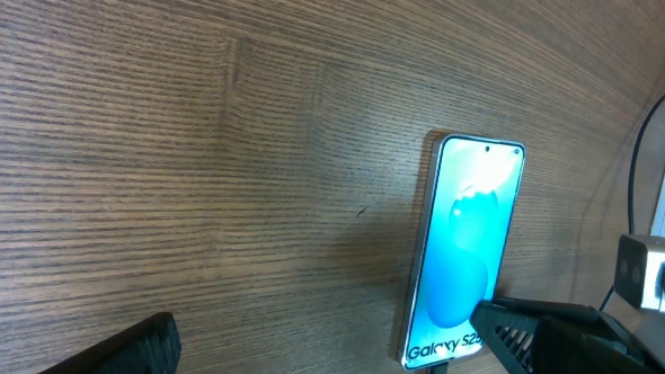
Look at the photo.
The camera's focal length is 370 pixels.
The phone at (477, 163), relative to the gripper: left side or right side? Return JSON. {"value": "right"}
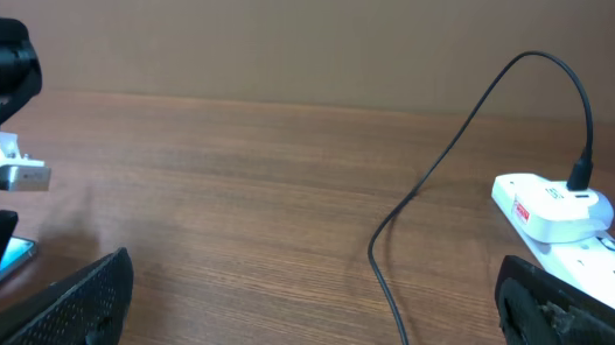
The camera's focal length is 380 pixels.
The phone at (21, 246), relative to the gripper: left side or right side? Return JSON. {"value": "left"}
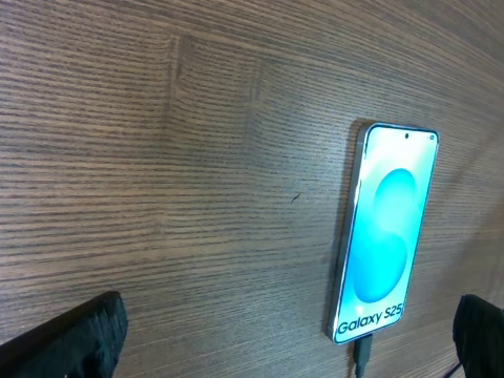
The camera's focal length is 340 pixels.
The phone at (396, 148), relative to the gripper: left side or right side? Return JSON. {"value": "right"}
